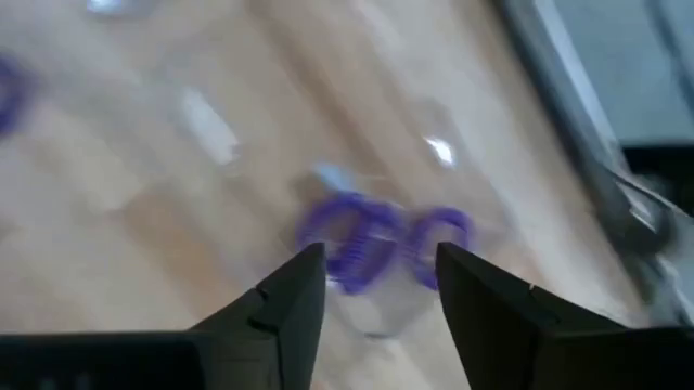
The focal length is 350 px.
Could you work out how far sideways the hand must move to line up with the purple coil near (x=447, y=216)?

58 mm to the right

What's the distance from my viewpoint to the purple coil near (x=447, y=216)?

approx. 253 mm

